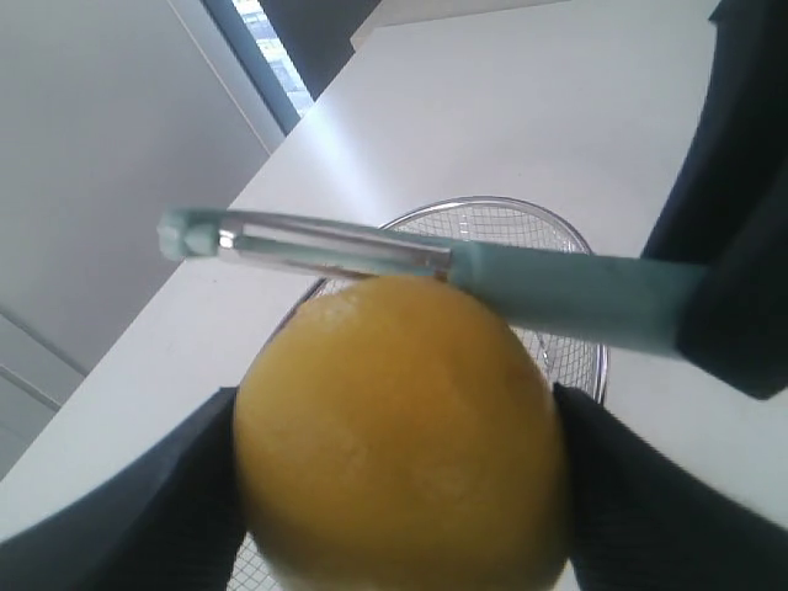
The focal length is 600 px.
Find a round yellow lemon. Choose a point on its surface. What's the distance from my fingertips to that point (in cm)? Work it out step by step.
Where the fingertips would meet: pixel (400, 429), depth ≈ 12.0 cm
Round yellow lemon: pixel (398, 427), depth ≈ 8.8 cm
Forward = object depth - fingertip depth = 8.8 - 12.0 = -3.2 cm
Right of the fingertips ≈ -0.1 cm
Down from the fingertips ≈ -0.9 cm
Distance = √(forward² + right² + down²) = √((-3.2)² + (-0.1)² + (-0.9)²) = 3.3 cm
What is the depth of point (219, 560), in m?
0.099
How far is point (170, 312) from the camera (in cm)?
62.0
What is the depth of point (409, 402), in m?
0.090
